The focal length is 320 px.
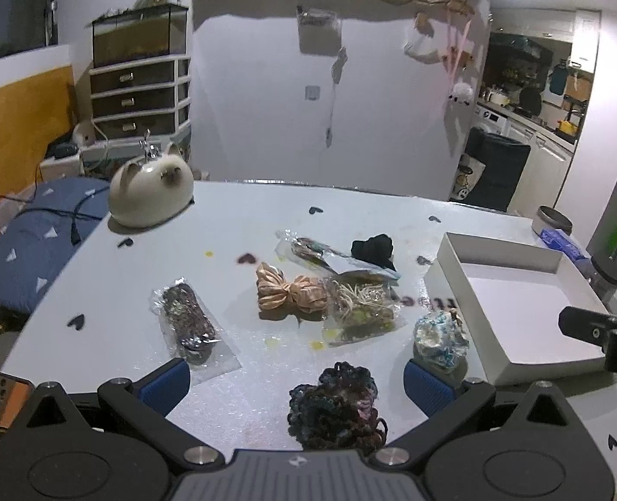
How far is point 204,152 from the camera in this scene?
1276 mm

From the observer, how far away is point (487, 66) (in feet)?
8.911

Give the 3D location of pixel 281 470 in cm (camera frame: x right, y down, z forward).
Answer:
(-0.5, 4.2, 5.2)

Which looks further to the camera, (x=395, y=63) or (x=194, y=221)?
(x=395, y=63)

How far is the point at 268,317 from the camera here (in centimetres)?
39.7

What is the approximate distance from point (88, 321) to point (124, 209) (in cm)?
22.6

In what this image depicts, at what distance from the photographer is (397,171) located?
133.9cm

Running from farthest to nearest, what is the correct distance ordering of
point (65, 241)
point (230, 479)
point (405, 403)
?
1. point (65, 241)
2. point (405, 403)
3. point (230, 479)

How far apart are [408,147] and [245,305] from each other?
3.695 ft

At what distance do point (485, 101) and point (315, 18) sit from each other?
2.481m

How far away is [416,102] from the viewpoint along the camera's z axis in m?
1.160

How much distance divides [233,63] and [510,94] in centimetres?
299.1

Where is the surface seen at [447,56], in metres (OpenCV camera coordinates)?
(0.543, -0.779, 1.023)

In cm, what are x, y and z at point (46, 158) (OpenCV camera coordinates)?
(-98.9, -39.2, 90.4)

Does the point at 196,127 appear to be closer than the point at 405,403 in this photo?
No

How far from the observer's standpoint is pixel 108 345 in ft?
1.071

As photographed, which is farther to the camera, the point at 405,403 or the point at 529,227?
the point at 529,227

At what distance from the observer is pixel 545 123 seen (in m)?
2.249

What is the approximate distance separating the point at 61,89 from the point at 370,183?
4.614 feet

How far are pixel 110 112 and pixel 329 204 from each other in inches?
34.27

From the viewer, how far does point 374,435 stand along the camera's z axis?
239 mm

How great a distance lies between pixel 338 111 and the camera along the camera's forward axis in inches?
47.14

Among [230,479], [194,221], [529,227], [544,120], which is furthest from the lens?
[544,120]
